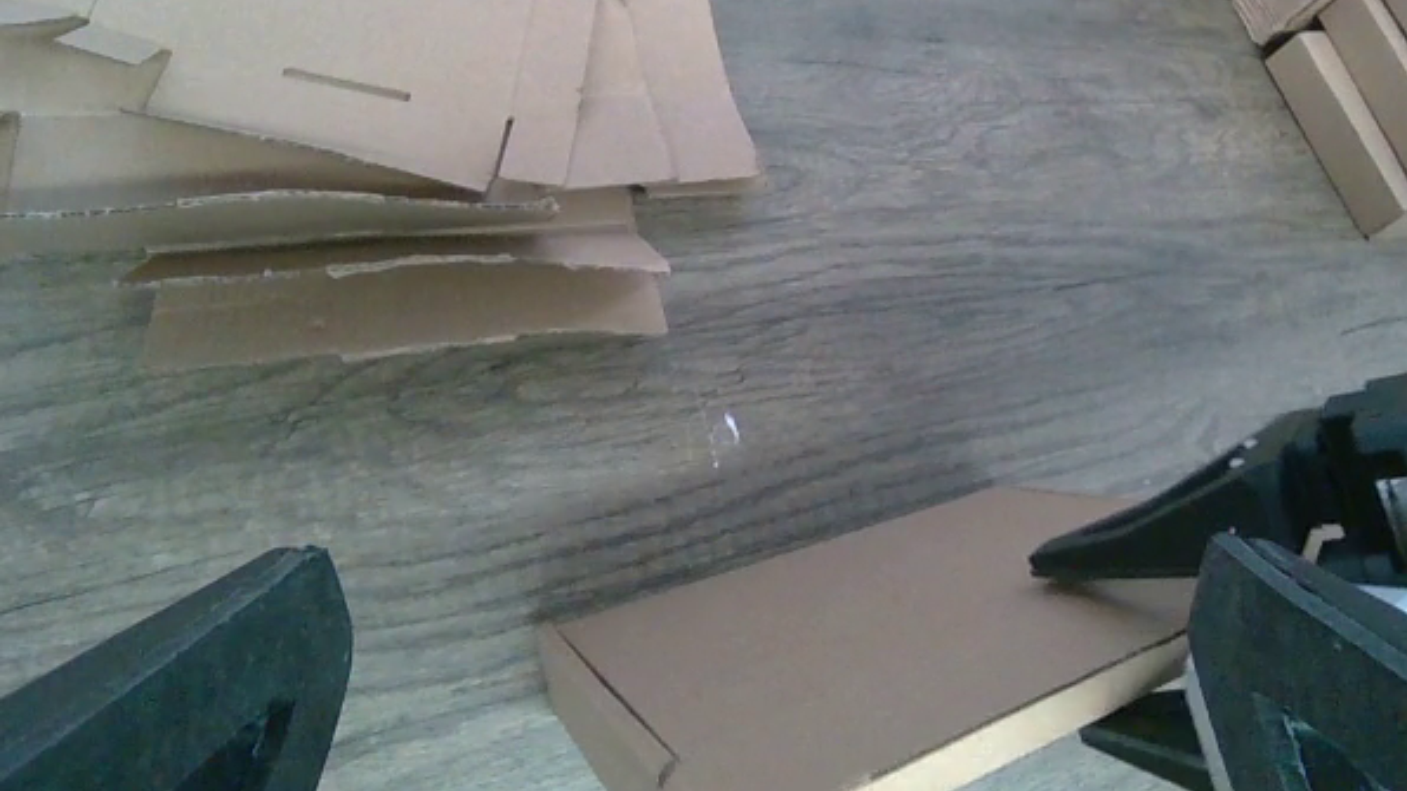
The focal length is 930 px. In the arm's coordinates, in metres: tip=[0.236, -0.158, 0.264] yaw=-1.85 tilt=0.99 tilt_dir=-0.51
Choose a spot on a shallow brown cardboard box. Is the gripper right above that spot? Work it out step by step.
Shallow brown cardboard box: pixel (853, 676)
Where the gripper would land: (529, 726)
Gap right in the picture ≈ 0.072 m
Gap up in the picture ≈ 0.008 m
Picture right, in the arm's axes = (cos(yaw), sin(yaw)) = (cos(-1.85), sin(-1.85)) = (-0.276, -0.961)
Picture up, in the arm's axes = (-sin(yaw), cos(yaw)) = (0.961, -0.276)
Move = gap right × picture right + gap up × picture up = 0.072 × (-0.276, -0.961) + 0.008 × (0.961, -0.276) = (-0.012, -0.071) m
New position = tip + move = (0.236, -0.158) + (-0.012, -0.071) = (0.224, -0.229) m
Distance to move = √((-0.012)² + (-0.071)²) = 0.072 m
Lined up (within 0.02 m)? 0.072 ≥ 0.02, so no
